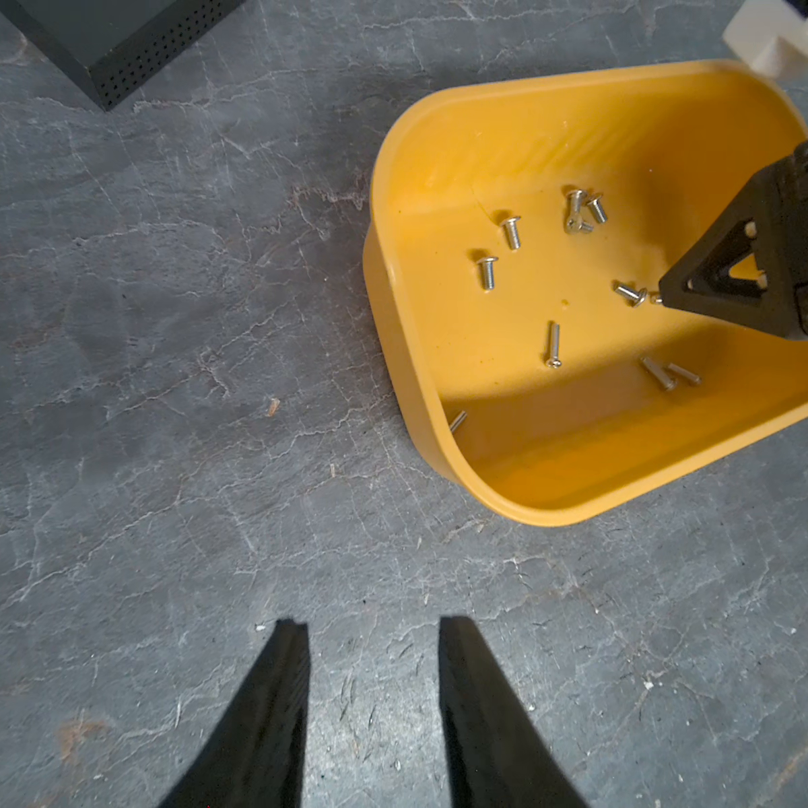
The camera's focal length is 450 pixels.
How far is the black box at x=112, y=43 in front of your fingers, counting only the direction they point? 6.5 in
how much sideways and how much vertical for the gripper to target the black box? 4.1 in left, 4.9 in up
